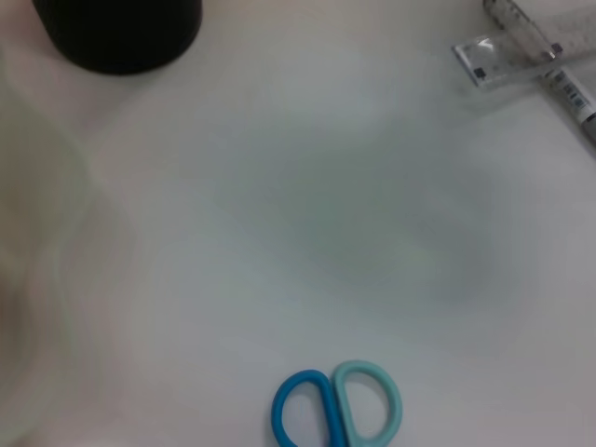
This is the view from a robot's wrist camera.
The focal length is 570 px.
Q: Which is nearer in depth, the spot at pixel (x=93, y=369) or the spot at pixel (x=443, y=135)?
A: spot at pixel (x=93, y=369)
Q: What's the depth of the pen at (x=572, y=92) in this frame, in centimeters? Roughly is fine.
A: 29
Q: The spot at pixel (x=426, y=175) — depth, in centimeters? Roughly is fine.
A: 27
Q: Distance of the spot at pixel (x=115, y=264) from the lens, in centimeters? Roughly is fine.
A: 25
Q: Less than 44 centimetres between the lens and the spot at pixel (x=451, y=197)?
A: Yep.
